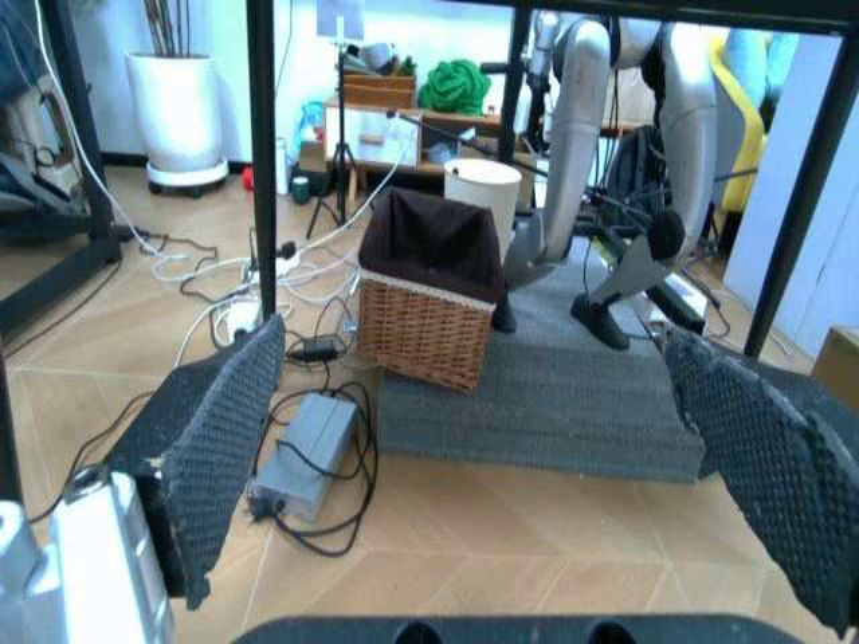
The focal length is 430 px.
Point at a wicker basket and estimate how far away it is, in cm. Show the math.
Pixel: (422, 332)
Edges: (360, 316), (484, 349)
Apparent size = √((484 − 360)² + (349 − 316)²) = 128 px
True size ≈ 28.4 cm
Distance from the camera = focal length × true size ÷ apparent size = 430 × 28.4 ÷ 128 = 95.4 cm
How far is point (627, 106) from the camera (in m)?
2.28
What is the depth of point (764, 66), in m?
2.04
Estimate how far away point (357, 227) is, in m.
2.06
